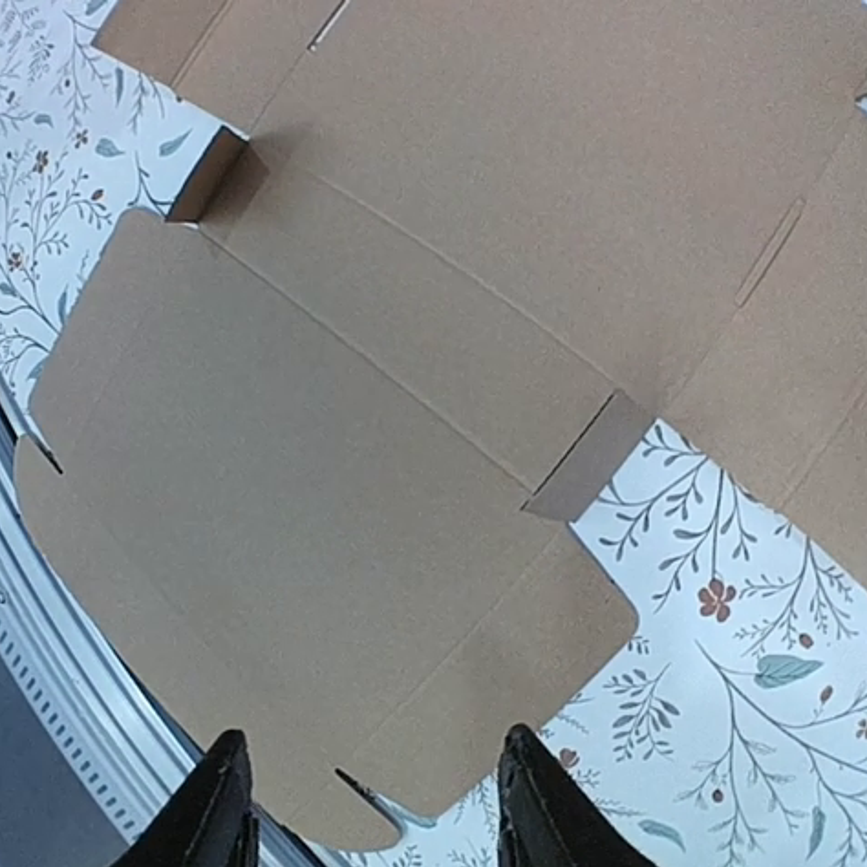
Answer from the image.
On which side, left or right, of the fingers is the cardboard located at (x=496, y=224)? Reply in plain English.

To grasp the cardboard located at (x=496, y=224), the jaws have to slide right.

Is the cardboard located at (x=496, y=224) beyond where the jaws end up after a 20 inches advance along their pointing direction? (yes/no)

No.

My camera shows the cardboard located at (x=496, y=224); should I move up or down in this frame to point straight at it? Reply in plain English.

In this camera frame, the fingers aim at the cardboard located at (x=496, y=224) once they move up.

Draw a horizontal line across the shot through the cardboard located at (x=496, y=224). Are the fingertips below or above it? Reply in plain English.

The fingertips appear below the cardboard located at (x=496, y=224) in the shot.

